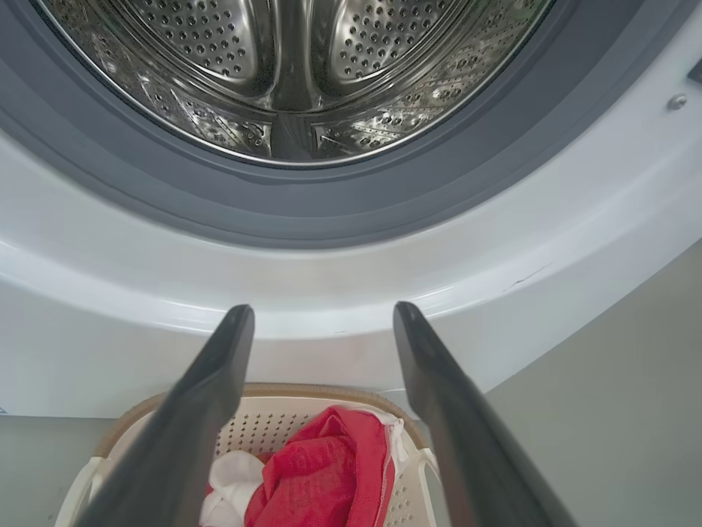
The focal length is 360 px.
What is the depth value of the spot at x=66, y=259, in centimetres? 22 centimetres
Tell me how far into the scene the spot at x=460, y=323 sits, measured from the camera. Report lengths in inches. 12 inches
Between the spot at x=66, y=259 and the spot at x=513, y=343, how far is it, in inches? 14 inches
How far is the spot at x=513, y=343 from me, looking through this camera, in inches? 12 inches
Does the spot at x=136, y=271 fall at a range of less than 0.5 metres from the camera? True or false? true
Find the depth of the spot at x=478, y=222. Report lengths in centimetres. 24 centimetres
